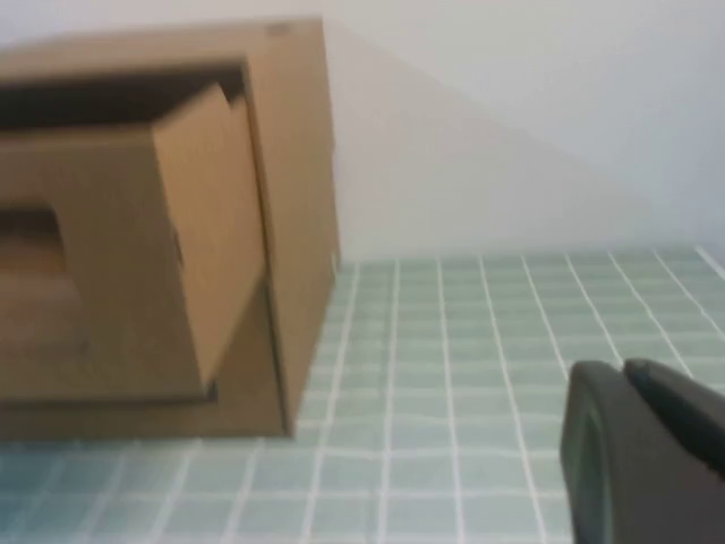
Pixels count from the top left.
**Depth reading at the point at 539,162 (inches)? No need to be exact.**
29 inches

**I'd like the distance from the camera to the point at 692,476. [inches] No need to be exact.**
3 inches

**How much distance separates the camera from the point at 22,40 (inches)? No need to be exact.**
28 inches

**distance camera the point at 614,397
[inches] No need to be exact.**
4 inches

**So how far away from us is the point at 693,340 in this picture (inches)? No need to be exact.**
23 inches

